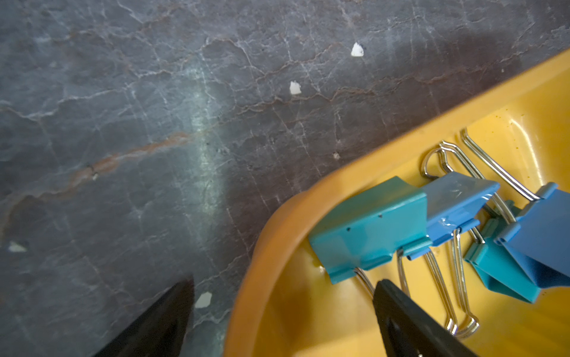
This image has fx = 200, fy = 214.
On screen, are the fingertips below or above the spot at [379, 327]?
above

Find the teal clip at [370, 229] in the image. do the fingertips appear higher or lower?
lower

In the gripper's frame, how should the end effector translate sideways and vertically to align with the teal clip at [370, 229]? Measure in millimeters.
40 mm right, 27 mm up

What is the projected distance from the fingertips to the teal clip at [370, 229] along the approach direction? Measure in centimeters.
0.9 cm

